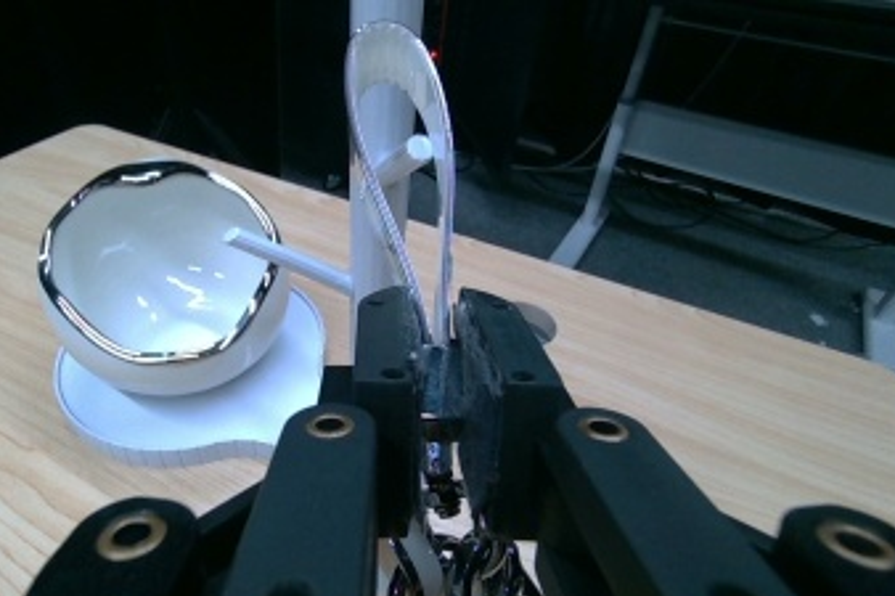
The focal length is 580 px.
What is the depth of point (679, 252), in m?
1.665
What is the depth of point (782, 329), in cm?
142.1
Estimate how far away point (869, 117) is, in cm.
132.0
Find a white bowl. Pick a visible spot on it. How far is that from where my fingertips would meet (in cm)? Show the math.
Where the fingertips would meet: pixel (431, 351), depth ≈ 11.2 cm
White bowl: pixel (165, 303), depth ≈ 36.6 cm
Ahead = object depth - fingertip depth = 36.6 - 11.2 = 25.4 cm
Right of the fingertips ≈ -14.9 cm
Down from the fingertips ≈ -1.5 cm
Distance = √(ahead² + right² + down²) = √(25.4² + (-14.9)² + (-1.5)²) = 29.5 cm
